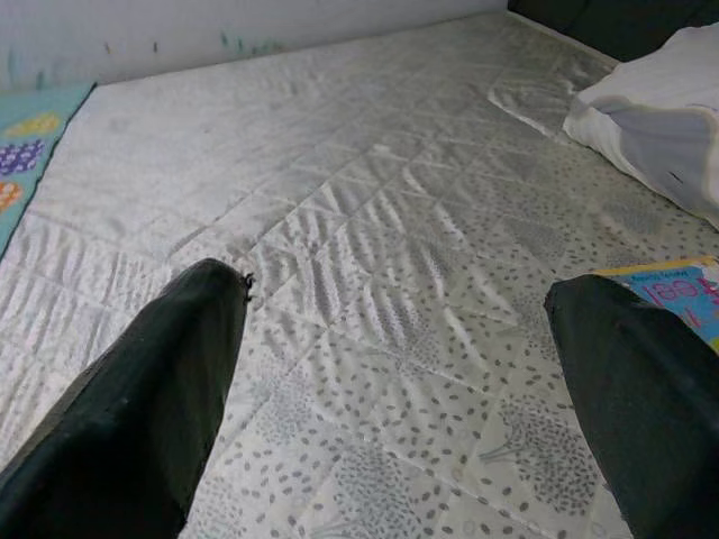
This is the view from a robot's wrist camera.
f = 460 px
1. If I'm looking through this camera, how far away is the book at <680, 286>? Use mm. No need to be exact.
526
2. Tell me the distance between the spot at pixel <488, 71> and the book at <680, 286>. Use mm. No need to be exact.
707
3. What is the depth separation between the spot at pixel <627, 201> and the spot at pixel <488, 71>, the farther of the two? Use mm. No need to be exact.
387
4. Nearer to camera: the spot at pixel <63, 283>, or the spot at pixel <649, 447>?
spot at pixel <649, 447>
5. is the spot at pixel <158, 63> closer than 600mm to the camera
no
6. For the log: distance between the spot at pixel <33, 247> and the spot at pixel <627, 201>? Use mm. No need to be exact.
901
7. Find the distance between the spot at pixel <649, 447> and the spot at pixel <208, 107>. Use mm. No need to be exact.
1126
